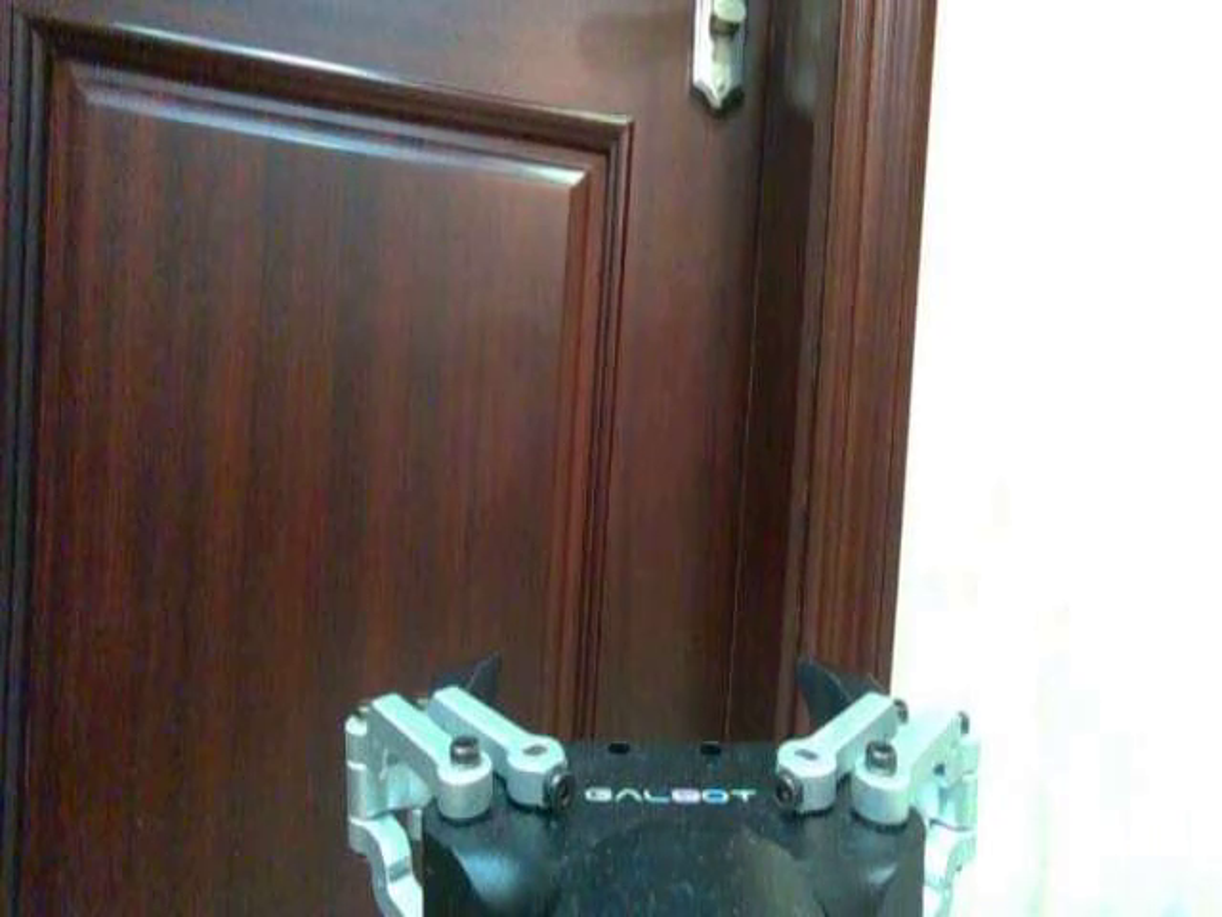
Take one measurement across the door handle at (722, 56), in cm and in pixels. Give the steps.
Physical span ≈ 4.3 cm
Endpoints: (691, 55), (743, 57)
Span in the image = √((743 - 691)² + (57 - 55)²) = 52 px
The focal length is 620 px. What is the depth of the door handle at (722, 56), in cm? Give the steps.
Distance from the camera = focal length · physical span / span in the image = 620 · 4.3 / 52 = 51.3 cm
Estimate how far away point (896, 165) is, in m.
0.43
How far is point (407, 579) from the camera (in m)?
0.50
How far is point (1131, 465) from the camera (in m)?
0.48
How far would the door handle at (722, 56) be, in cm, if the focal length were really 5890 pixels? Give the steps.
Distance from the camera = focal length · physical span / span in the image = 5890 · 4.3 / 52 = 487.1 cm
